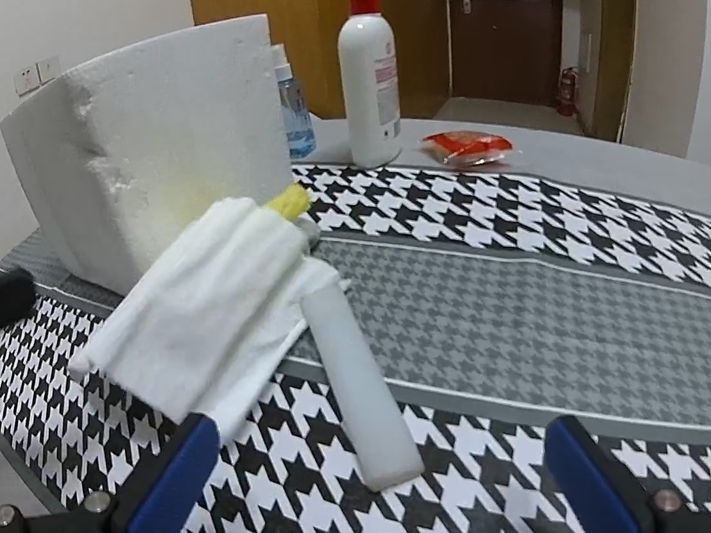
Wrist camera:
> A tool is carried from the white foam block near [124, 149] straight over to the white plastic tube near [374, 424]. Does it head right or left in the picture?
right
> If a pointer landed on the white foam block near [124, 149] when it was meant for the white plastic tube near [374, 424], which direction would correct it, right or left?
right
